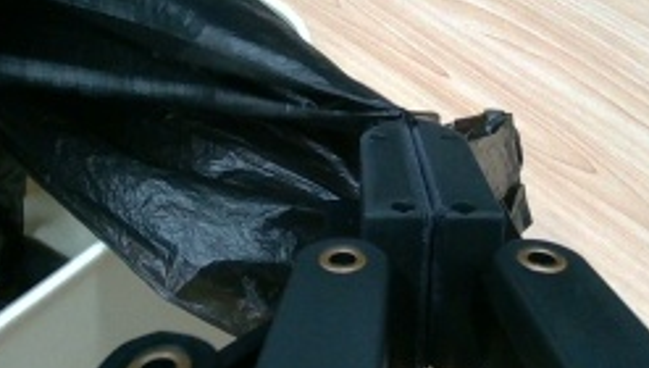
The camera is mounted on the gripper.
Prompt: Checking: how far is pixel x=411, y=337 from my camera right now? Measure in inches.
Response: 3.2 in

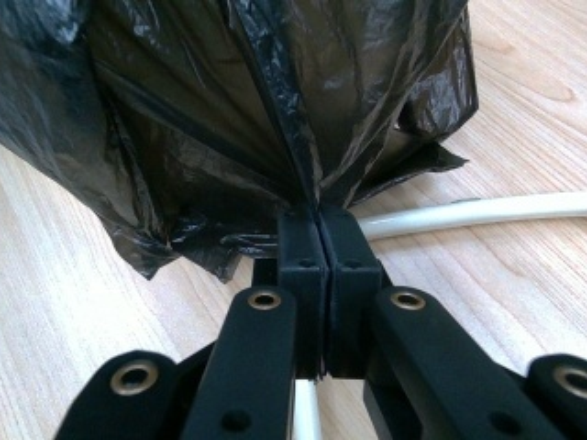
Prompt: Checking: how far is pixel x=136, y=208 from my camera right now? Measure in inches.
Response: 3.6 in

